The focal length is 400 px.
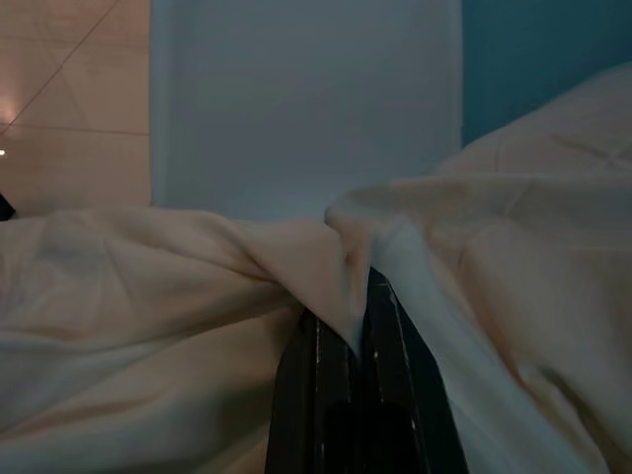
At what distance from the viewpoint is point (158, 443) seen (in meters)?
0.089

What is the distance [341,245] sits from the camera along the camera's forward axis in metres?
0.094

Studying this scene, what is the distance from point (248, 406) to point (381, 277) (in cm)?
4.6

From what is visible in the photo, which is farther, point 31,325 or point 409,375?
point 31,325

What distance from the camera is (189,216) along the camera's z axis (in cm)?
11.9

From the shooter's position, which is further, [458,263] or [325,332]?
[458,263]

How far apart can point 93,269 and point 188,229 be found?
3.2cm

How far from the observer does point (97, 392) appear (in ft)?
0.315

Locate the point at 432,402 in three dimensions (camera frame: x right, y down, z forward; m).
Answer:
(0.019, 0.028, 0.067)

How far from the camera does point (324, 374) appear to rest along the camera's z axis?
6.9cm

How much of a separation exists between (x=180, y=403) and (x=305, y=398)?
4.1 centimetres

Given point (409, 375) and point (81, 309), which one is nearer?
point (409, 375)

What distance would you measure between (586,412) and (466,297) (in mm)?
37

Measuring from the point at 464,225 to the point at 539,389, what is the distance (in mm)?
49

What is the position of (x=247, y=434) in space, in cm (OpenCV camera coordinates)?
(-1.7, 4.7, 9.6)

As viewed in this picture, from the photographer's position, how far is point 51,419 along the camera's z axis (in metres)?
0.093

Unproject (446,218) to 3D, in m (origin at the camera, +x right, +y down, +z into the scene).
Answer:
(0.039, -0.006, 0.125)

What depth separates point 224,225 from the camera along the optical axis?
112 millimetres

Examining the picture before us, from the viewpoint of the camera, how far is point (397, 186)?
5.02 inches

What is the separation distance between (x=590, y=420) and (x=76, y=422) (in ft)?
0.389

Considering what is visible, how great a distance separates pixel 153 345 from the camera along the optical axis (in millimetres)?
106
